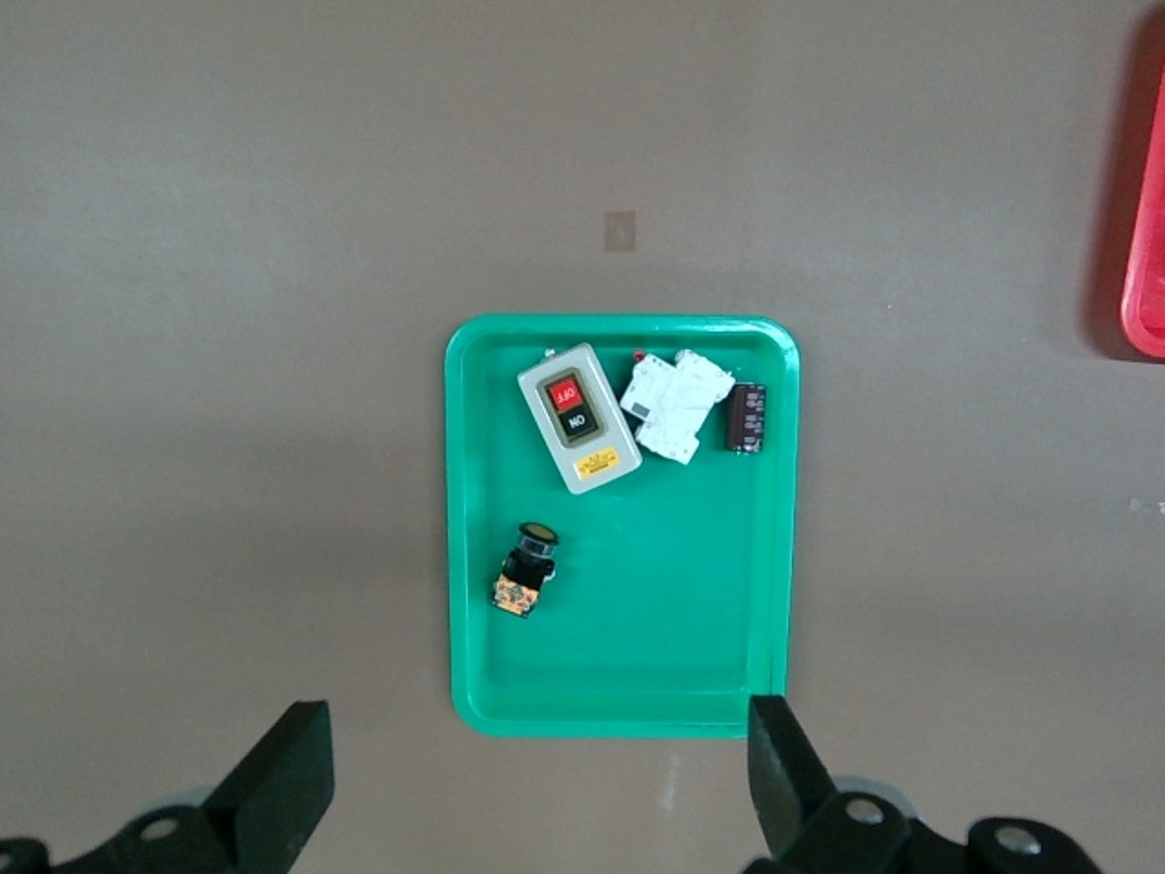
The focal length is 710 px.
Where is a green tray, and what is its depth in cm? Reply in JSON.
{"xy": [652, 636], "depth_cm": 57.6}
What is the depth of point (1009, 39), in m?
0.512
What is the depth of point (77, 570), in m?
0.573
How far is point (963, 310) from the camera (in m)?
0.540
